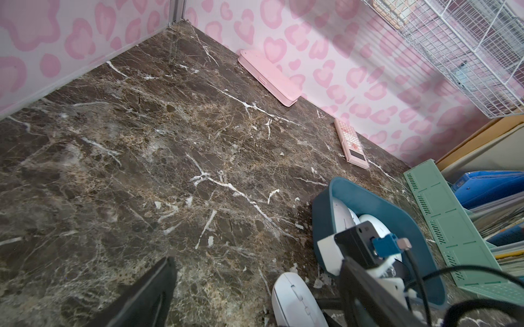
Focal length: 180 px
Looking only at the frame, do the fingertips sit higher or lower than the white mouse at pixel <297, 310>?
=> higher
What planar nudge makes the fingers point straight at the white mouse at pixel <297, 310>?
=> right by 0.048 m and down by 0.148 m
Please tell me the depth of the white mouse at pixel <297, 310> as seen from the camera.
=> about 0.209 m
